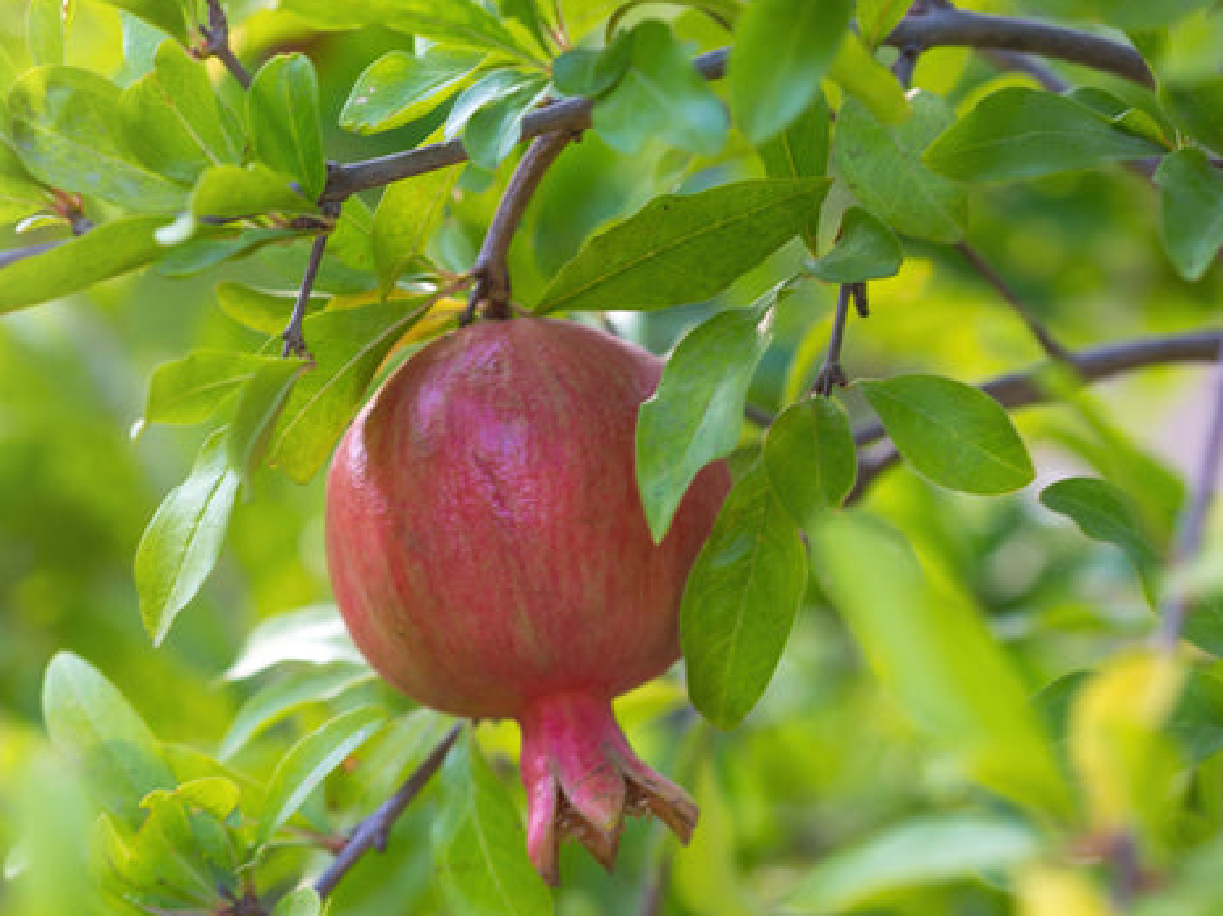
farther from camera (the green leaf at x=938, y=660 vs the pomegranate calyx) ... the pomegranate calyx
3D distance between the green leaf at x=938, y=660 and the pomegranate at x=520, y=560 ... 13.7 centimeters
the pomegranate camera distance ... 47.2 centimeters
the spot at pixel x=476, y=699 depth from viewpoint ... 49.3 centimeters
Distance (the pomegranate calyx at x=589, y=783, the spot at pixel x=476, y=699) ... 2.8 centimeters
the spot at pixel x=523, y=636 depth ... 47.5 centimeters
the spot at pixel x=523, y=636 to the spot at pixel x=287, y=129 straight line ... 10.7 centimeters
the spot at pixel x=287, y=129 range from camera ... 46.8 centimeters
